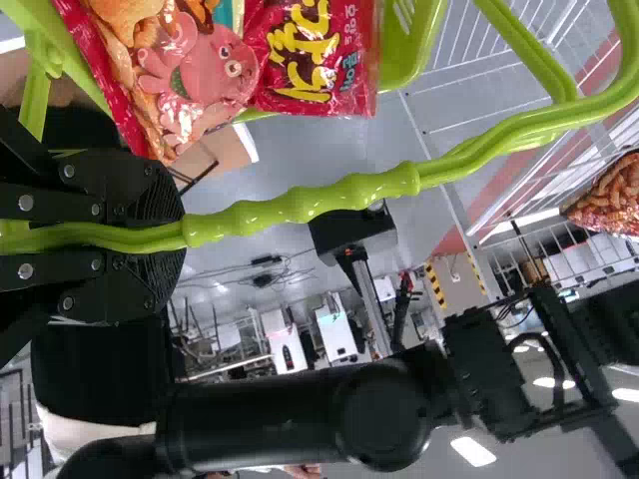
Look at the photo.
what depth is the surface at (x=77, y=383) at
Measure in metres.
1.172 metres
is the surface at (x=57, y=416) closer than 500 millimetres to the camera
no
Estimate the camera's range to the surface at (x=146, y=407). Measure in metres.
1.170 metres
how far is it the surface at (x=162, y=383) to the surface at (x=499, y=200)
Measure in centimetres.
111.5 centimetres
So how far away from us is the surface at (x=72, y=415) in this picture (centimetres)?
116.5 centimetres
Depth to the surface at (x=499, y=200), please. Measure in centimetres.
43.7 centimetres
